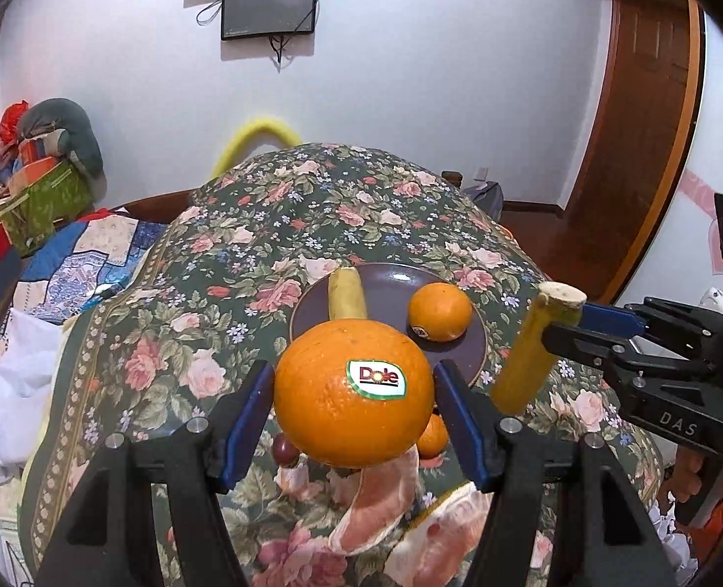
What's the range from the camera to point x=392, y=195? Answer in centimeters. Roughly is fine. 55 centimeters
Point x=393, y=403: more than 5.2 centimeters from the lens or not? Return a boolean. True
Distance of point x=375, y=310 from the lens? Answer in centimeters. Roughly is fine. 32 centimeters
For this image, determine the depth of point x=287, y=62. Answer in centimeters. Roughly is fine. 102 centimeters
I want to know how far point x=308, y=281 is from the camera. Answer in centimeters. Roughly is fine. 36 centimeters
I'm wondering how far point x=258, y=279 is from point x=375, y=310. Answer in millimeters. 154 millimeters
